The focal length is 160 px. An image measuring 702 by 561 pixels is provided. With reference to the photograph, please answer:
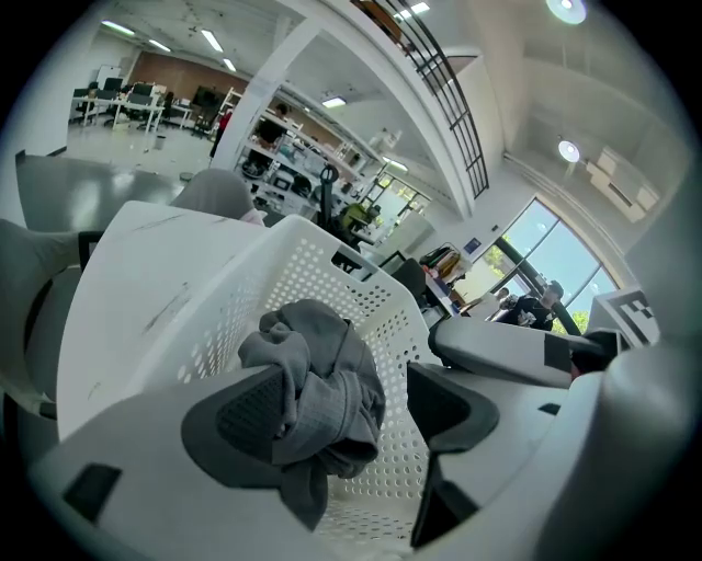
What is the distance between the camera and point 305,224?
0.801 feet

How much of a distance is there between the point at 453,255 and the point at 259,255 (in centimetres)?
493.6

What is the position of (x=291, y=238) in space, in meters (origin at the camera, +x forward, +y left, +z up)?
(0.247, 0.091, 0.069)

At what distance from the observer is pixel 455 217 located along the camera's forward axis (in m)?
4.407

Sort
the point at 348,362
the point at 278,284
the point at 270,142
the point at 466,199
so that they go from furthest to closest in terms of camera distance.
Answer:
the point at 466,199
the point at 270,142
the point at 278,284
the point at 348,362

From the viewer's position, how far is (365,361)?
245 millimetres

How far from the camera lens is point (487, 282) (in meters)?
3.838

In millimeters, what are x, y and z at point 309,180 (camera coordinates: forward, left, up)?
(2399, 638, 1656)

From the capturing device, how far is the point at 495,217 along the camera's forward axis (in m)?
3.646

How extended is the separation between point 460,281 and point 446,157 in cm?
328.8

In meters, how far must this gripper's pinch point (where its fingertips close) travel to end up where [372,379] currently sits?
0.148

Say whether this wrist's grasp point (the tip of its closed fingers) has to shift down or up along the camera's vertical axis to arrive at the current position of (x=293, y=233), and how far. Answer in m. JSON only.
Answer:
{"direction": "up", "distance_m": 0.128}

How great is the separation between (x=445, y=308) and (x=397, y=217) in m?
4.915

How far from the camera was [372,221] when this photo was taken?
6.237m

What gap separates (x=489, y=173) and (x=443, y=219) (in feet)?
6.608

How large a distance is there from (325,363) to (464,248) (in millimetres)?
5338

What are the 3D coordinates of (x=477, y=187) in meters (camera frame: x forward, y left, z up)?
(3.684, -3.688, 2.723)

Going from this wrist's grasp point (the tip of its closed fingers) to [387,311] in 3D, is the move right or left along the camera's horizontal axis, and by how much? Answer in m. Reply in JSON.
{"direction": "right", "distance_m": 0.073}

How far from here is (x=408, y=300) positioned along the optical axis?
1.039ft

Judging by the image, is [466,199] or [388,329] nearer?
[388,329]

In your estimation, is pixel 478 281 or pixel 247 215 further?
pixel 478 281

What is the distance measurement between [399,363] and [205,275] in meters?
0.430

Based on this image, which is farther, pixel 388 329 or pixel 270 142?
pixel 270 142

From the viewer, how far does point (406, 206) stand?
563.7cm

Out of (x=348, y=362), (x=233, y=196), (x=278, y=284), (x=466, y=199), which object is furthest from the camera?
(x=466, y=199)

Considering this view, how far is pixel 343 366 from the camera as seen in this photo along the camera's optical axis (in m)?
0.217

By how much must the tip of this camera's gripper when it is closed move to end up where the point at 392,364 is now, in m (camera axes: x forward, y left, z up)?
(0.153, -0.065, -0.088)
